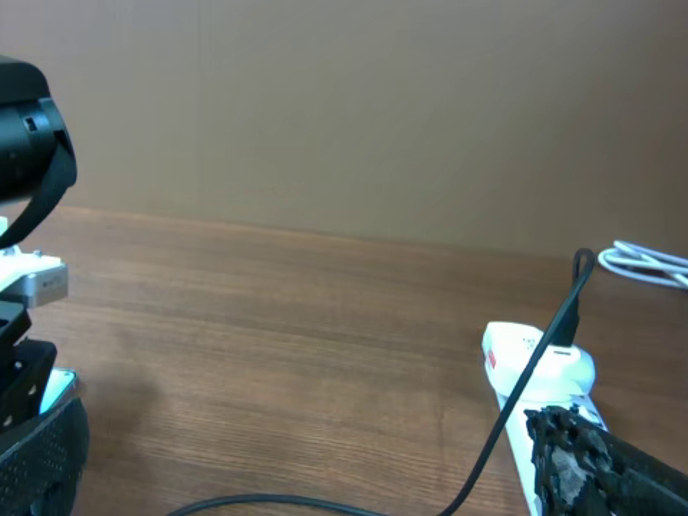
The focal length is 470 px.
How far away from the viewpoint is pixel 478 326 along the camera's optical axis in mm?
471

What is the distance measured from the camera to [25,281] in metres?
0.255

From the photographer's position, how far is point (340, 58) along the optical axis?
539mm

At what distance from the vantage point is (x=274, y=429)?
324 millimetres

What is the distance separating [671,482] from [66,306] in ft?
1.558

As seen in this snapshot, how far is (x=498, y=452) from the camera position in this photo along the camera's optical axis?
32.9cm

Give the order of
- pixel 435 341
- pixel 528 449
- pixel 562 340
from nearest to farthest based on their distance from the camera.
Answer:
pixel 528 449
pixel 562 340
pixel 435 341

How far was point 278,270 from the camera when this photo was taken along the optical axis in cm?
52.9

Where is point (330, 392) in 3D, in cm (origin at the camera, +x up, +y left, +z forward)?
(-10.4, 1.1, 36.3)

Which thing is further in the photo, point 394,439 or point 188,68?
point 188,68

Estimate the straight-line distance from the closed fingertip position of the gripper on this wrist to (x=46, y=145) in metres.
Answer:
0.191

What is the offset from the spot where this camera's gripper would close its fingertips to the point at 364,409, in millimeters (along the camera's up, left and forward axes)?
(-79, -22, 257)

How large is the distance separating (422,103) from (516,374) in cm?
34.5

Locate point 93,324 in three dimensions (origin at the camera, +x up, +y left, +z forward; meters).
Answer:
(-0.060, 0.226, 0.404)

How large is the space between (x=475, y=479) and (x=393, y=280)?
25.9 centimetres

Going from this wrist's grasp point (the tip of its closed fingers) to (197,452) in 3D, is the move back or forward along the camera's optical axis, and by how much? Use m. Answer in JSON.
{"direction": "forward", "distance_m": 0.204}

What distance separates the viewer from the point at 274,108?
0.567 m

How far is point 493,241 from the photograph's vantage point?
0.630m

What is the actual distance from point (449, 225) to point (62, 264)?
470mm

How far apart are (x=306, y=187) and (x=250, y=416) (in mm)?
348

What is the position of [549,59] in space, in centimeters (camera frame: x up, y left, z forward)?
(22.1, -22.7, 52.8)

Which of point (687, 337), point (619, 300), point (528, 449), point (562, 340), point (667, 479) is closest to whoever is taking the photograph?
point (667, 479)

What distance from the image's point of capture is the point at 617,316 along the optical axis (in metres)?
0.513

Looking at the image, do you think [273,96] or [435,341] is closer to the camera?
[435,341]

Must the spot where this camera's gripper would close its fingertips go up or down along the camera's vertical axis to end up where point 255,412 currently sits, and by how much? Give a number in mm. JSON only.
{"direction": "down", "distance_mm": 78}

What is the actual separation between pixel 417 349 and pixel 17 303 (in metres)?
0.312

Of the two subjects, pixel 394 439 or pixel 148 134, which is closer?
pixel 394 439
